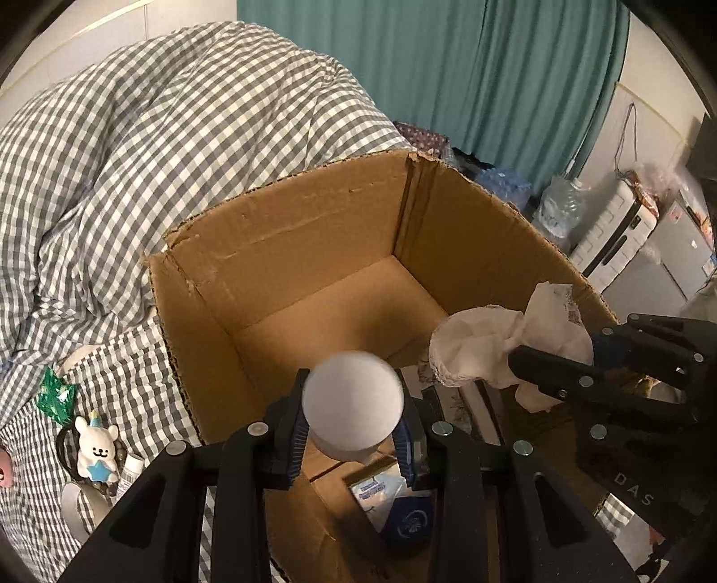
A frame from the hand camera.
[request] What depth does the camera see the grey-and-white checked duvet at (170, 134) at (m)? A rough figure will do.
[reply] 0.19
[request] the depth at the white-and-blue packet at (380, 493) (m)? A rough figure will do.
[reply] 0.18
[request] Please compute the straight-line distance between the open cardboard box at (313, 251) and the white-and-blue packet at (380, 493). Measure in m. A rough figure will do.
[reply] 0.21
[request] How far apart, point to point, are point (417, 106) and the grey-and-white checked duvet at (170, 134) (m)? A rough figure will do.
[reply] 1.78
[request] Estimate the camera's range to point (451, 241). Measure in m. A rough figure will do.
[reply] 0.23
